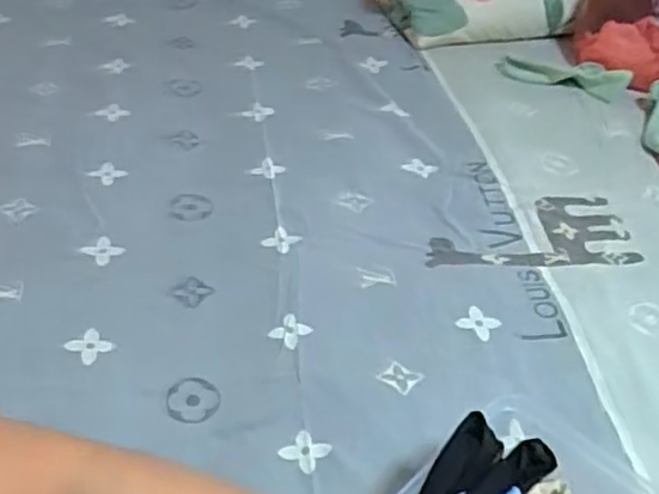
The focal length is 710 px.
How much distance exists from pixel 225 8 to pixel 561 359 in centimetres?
88.5

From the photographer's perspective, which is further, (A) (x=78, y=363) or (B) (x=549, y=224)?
(B) (x=549, y=224)

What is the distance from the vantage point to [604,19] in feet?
3.631

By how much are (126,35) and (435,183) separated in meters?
0.620

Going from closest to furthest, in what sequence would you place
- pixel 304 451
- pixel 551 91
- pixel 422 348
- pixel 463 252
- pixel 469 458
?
1. pixel 469 458
2. pixel 304 451
3. pixel 422 348
4. pixel 463 252
5. pixel 551 91

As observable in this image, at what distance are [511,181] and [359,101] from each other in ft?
0.894

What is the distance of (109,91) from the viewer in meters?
1.088

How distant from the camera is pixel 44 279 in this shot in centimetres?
80.3

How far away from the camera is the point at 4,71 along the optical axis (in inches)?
43.54

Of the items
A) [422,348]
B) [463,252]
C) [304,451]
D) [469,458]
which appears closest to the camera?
[469,458]

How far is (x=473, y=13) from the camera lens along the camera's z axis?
1.201m

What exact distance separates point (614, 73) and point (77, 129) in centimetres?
82.0

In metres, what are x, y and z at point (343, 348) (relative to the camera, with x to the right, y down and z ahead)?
(0.013, 0.106, 0.766)

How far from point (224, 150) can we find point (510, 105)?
1.480 feet

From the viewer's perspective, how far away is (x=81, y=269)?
0.828 meters

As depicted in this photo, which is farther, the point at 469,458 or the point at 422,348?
the point at 422,348

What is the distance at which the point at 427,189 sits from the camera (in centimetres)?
97.3

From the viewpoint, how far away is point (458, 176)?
98.9 cm

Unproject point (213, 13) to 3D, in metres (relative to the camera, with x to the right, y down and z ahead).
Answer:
(-0.217, -0.433, 1.290)

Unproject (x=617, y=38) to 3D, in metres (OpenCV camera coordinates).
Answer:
(0.436, -0.319, 1.098)

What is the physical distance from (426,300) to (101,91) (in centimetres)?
61.6

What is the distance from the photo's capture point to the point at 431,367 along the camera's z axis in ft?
2.494
